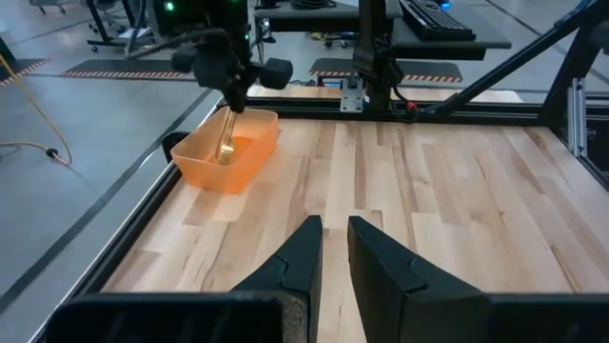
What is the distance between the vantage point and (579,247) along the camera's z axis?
412mm

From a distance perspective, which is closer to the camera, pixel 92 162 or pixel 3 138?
pixel 92 162

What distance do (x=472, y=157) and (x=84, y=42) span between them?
5240mm

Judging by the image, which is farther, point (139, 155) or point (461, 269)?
point (139, 155)

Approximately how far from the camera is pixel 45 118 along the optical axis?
253.8 cm

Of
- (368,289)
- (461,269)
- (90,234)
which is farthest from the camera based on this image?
(90,234)

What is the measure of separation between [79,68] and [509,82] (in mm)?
4505

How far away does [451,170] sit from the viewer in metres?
0.55

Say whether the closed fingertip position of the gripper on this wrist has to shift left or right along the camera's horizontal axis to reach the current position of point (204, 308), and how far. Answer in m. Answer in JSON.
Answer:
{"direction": "left", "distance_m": 0.022}

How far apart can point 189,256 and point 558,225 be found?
53.0 centimetres

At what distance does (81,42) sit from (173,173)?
4955 mm

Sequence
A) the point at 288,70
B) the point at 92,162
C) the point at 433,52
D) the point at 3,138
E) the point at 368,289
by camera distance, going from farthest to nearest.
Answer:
the point at 3,138
the point at 92,162
the point at 433,52
the point at 288,70
the point at 368,289

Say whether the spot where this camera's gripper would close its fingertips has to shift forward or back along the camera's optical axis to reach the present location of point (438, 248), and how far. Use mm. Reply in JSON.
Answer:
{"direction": "forward", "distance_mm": 311}

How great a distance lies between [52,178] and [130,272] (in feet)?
6.89

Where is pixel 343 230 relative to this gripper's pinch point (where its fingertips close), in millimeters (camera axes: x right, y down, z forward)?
(42, 63, 343)

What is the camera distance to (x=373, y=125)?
682 millimetres

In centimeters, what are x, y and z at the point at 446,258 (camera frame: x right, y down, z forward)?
(18.5, 11.2, 40.7)

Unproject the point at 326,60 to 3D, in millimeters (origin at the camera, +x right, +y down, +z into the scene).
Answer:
(206, -1191, 3225)

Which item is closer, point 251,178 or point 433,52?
point 251,178

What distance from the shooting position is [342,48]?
3.61 metres

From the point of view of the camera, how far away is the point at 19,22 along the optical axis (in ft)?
15.42

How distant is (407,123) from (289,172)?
301 mm

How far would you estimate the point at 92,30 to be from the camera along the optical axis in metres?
4.44

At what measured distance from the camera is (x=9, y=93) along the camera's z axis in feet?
9.84

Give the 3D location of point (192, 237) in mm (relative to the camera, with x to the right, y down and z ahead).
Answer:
(-168, 93, 452)

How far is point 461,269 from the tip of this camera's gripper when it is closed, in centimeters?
35.6

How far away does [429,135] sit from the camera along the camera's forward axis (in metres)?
0.64
